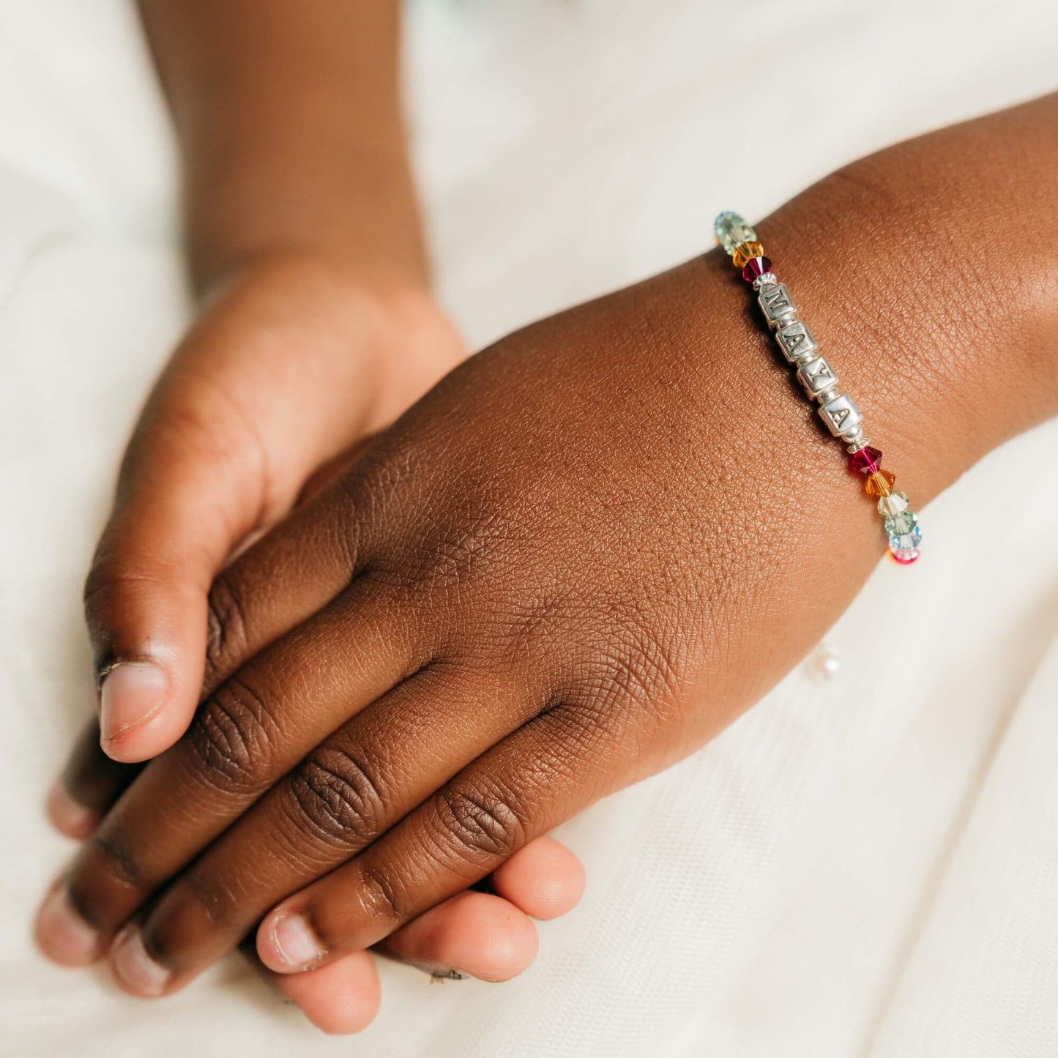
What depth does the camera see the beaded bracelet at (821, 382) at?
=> About 18.0 cm.
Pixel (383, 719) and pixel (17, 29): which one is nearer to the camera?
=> Pixel (383, 719).
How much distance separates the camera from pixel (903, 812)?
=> About 19.6 cm.
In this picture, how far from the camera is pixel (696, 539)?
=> About 18.2 cm.
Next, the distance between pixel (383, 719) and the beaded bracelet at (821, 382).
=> About 6.5 cm.
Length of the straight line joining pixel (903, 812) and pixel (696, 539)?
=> About 4.6 cm.
